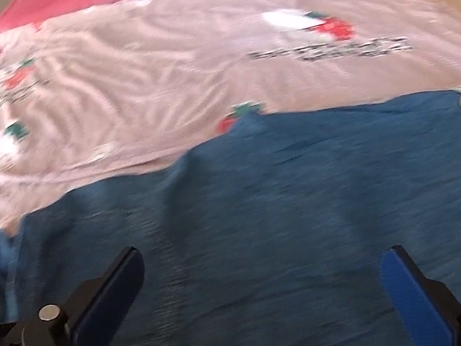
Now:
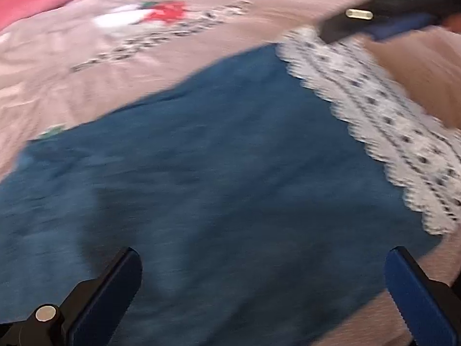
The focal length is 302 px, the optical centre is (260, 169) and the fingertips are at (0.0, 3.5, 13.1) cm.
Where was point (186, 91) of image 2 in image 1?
[398, 110]
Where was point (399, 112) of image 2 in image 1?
out of view
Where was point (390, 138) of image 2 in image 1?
out of view
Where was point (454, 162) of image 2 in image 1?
out of view
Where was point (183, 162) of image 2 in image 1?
[409, 165]
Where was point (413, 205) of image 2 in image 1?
out of view
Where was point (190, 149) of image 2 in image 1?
[411, 156]
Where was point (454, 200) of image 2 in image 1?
out of view
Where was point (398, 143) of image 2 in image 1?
out of view
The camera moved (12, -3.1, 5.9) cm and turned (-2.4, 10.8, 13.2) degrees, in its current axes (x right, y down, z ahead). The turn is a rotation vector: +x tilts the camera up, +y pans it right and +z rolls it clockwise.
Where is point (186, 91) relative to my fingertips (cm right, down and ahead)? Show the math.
In image 1: (398, 110)
Lens distortion: too large to triangulate
Depth ≈ 22.2 cm
Right of the camera ≈ -5.7 cm
Down from the camera ≈ -5.9 cm
From the fingertips = (right, down, depth) − fingertips = (-5.7, -5.9, 22.2) − (0.0, 3.5, 13.1) = (-5.7, -9.4, 9.1) cm
Would closing now pinch that exact spot? no
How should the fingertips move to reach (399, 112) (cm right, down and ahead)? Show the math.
In image 1: out of view, so can't triangulate
Depth ≈ 19.3 cm
Right of the camera ≈ 9.7 cm
Down from the camera ≈ -3.9 cm
From the fingertips = (right, down, depth) − fingertips = (9.7, -3.9, 19.3) − (0.0, 3.5, 13.1) = (9.7, -7.4, 6.2) cm
Would closing now pinch that exact spot? no
